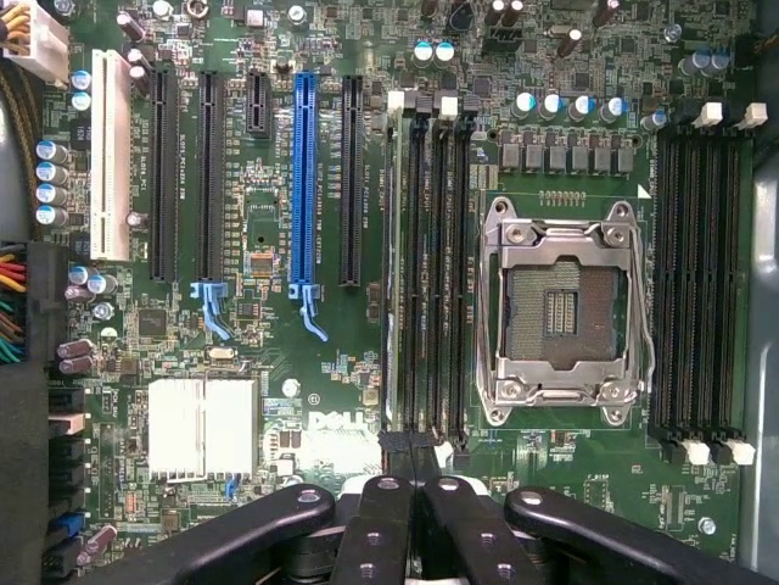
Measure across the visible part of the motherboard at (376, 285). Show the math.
Physical size ~ 30.6 cm
Edge pixels: (69, 285), (746, 285)
Size in the image = 746 - 69 = 677 px
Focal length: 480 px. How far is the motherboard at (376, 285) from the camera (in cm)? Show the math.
Depth = focal length * physical size / size in the image = 480 * 30.6 / 677 = 21.7 cm
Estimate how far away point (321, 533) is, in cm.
9.5
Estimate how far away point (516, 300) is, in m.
0.216
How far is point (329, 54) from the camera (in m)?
0.213
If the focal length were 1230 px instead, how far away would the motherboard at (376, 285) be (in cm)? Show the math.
Depth = focal length * physical size / size in the image = 1230 * 30.6 / 677 = 55.6 cm
